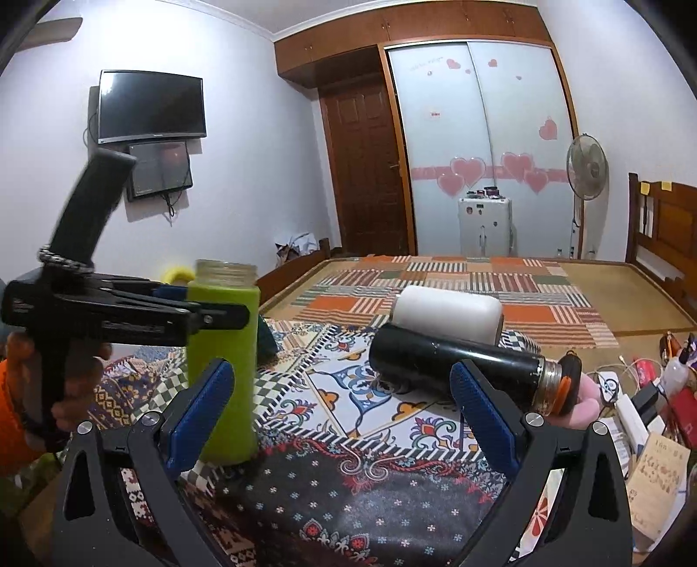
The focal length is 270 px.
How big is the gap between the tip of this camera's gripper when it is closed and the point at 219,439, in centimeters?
13.8

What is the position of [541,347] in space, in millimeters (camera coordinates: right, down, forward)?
(522, 152, 546)

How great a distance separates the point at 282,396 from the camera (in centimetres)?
30.7

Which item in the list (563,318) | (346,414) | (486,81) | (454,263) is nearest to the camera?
(346,414)

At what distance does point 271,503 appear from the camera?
0.17 m

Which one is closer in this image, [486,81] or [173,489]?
[173,489]

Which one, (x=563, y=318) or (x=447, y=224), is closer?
(x=563, y=318)

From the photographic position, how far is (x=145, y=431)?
0.191 ft

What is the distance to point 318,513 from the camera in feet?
0.51

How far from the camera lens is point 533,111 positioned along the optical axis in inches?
53.10

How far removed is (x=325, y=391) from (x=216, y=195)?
164.2 cm

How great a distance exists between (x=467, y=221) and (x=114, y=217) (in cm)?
207.7

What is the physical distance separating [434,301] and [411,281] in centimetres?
81.0

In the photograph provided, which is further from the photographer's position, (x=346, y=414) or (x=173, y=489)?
(x=346, y=414)

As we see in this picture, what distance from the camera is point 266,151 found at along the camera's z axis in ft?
6.49

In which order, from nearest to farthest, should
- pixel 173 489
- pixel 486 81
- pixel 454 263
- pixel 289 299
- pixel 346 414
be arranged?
1. pixel 173 489
2. pixel 346 414
3. pixel 289 299
4. pixel 454 263
5. pixel 486 81

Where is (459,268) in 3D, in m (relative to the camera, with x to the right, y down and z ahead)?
(0.552, -0.096, 1.167)

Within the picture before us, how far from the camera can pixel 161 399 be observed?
0.29 m

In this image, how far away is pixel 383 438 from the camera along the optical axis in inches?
8.93

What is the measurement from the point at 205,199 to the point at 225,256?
399mm

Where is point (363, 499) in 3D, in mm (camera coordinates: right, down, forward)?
(19, 167, 166)

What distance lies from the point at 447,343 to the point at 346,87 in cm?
313.4

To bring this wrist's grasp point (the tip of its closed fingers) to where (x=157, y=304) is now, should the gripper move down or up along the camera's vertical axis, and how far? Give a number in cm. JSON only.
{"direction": "up", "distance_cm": 2.9}

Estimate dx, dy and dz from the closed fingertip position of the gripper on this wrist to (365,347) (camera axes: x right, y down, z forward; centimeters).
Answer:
(3.6, 5.0, 26.2)

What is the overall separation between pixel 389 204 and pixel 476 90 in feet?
5.03

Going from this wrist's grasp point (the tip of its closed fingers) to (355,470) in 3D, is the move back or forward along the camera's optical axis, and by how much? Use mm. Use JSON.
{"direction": "forward", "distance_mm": 65}

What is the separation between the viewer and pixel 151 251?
1.15m
